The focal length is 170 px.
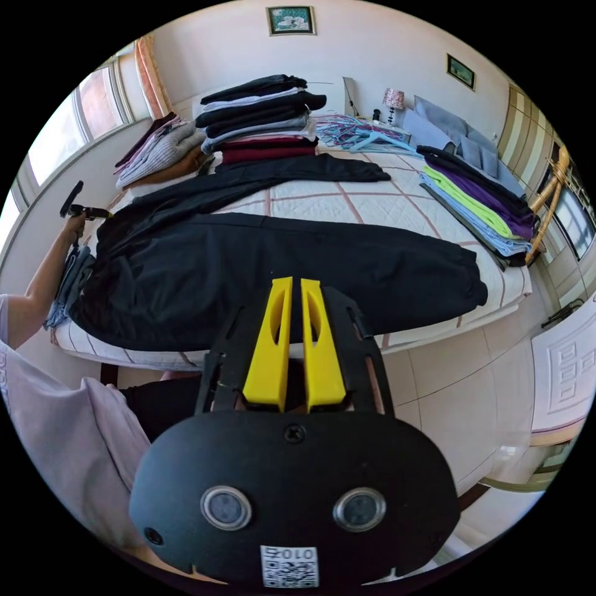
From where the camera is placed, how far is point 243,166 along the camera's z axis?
45.4 centimetres

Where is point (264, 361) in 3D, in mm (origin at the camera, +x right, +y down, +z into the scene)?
(-15, 24, 71)

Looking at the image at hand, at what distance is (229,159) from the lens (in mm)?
433

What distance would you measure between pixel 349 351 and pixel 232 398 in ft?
0.173

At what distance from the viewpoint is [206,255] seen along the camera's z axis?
0.291 meters

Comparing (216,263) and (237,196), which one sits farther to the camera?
(237,196)

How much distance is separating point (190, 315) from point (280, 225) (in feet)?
0.737

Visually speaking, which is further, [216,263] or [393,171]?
[393,171]

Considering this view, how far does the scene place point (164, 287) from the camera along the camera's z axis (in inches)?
10.59

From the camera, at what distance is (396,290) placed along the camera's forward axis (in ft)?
0.816

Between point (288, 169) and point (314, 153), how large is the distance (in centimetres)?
11.6

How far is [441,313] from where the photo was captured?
237mm

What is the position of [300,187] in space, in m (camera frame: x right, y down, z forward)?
(0.006, -0.298, 0.391)

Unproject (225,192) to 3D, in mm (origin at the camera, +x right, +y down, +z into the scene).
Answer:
(-200, -305, 398)

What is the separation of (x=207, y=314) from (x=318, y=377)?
0.782 feet

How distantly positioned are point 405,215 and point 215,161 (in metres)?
0.756

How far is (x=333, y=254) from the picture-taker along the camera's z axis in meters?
0.277

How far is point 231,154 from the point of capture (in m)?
0.419

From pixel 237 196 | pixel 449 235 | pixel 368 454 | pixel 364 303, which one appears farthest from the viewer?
pixel 237 196

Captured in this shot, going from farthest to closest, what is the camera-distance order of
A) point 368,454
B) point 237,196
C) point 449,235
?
point 237,196
point 449,235
point 368,454

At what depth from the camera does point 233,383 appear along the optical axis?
0.206ft

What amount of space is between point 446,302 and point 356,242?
0.633 ft

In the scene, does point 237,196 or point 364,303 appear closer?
point 364,303
